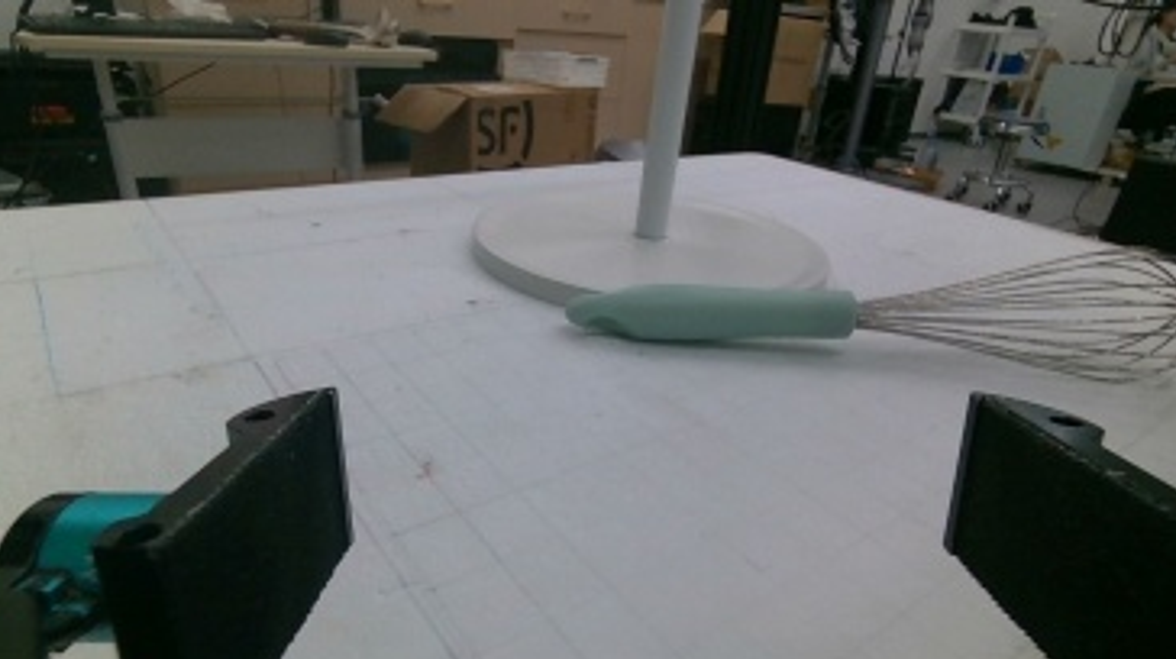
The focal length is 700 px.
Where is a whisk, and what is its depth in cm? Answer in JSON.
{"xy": [1100, 314], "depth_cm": 40.8}
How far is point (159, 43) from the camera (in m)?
1.385
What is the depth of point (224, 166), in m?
1.897
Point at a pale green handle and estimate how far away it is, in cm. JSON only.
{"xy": [660, 314], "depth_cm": 31.1}
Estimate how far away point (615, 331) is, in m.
0.320
